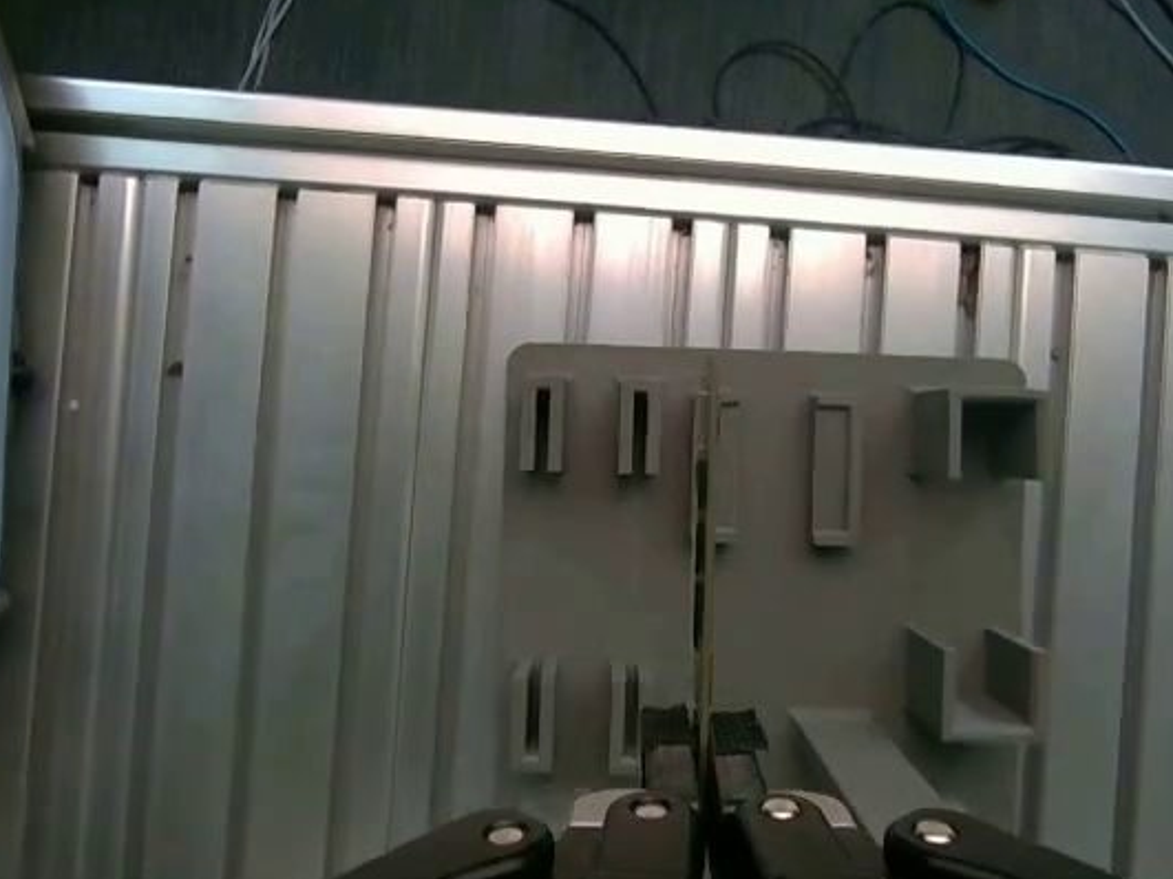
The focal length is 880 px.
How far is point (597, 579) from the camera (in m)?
0.342
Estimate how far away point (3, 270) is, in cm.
30.8
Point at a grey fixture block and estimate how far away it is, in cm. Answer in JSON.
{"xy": [1006, 431], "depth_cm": 33.3}
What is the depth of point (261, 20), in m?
1.179
